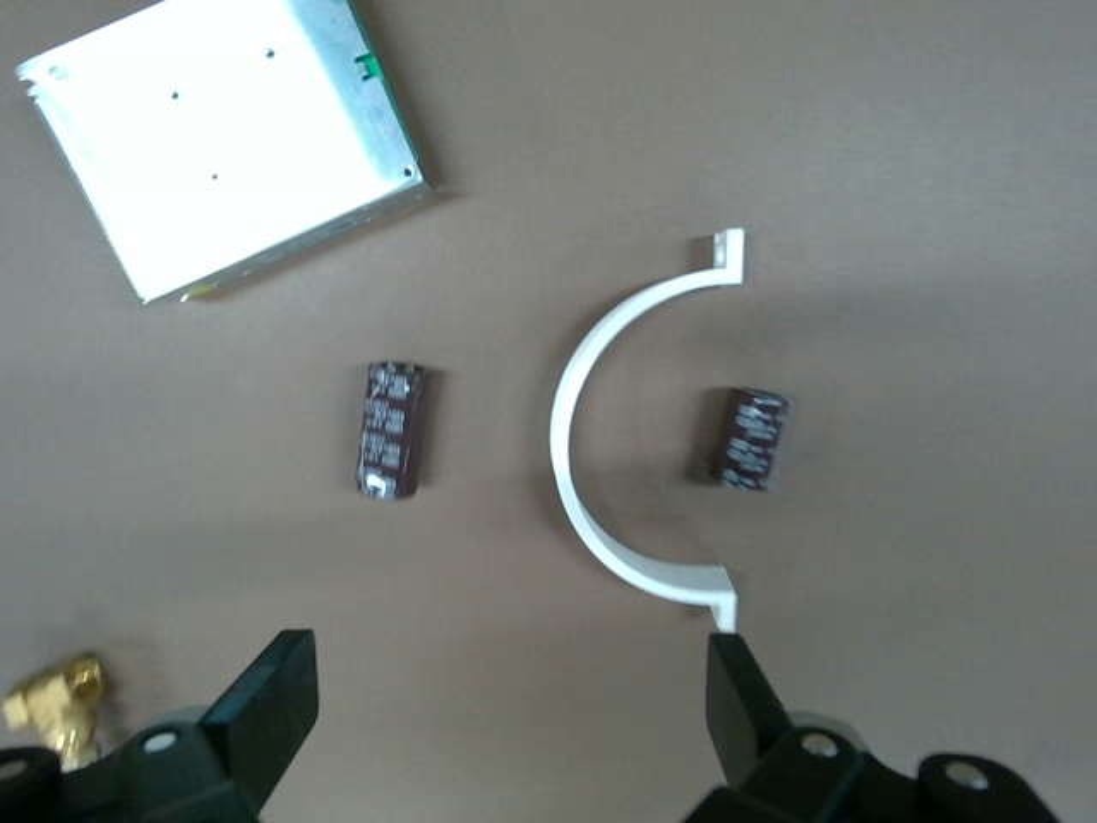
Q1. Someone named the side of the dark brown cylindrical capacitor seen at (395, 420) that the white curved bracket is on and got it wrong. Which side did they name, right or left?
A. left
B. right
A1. A

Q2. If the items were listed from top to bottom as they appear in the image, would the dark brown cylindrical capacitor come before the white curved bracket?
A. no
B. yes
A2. B

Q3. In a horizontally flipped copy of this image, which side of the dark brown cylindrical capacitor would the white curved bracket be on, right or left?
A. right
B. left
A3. B

